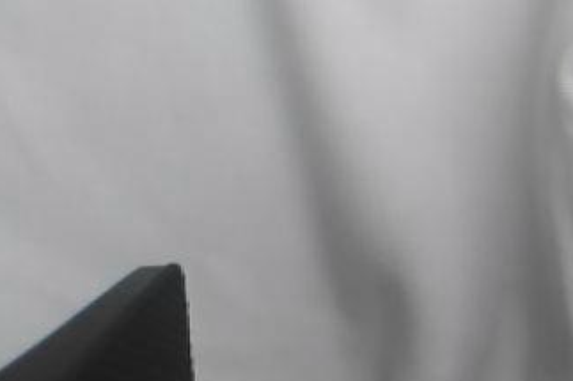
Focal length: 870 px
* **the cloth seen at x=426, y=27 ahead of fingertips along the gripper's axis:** 5.3 centimeters.
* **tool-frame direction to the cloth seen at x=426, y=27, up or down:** Up.
